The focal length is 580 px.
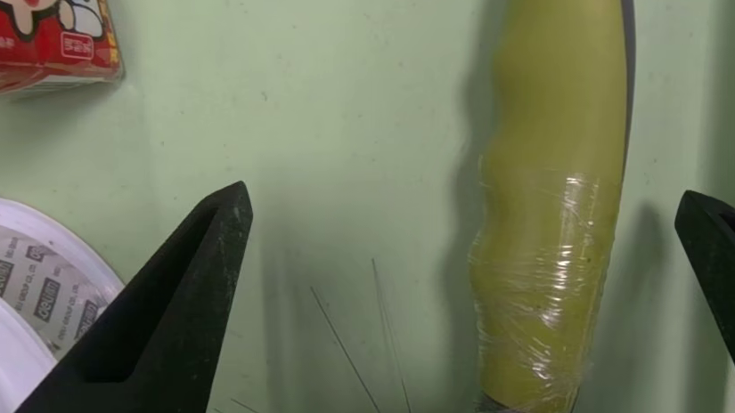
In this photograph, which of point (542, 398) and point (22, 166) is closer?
point (542, 398)

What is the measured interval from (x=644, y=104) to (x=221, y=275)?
9.9 cm

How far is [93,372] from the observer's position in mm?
79

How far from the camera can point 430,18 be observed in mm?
132

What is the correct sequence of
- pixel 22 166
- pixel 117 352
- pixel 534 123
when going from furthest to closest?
pixel 22 166, pixel 534 123, pixel 117 352

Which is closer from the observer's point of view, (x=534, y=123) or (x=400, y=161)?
(x=534, y=123)

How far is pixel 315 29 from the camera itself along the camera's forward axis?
0.447 ft

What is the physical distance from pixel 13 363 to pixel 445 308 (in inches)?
3.71

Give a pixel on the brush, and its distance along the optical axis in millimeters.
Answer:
(558, 168), 105 millimeters

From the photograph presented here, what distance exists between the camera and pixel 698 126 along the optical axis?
126 mm

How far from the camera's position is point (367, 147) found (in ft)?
0.456

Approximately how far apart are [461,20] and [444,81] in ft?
0.046

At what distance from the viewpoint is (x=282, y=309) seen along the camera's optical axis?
0.490 ft

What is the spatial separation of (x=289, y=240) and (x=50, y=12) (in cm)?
6.8

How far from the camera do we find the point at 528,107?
0.353ft

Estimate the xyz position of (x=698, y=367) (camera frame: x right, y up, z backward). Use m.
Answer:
(0.083, -0.040, -0.135)

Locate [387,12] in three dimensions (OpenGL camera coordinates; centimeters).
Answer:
(0.5, 4.4, -13.3)

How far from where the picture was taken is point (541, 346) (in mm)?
108
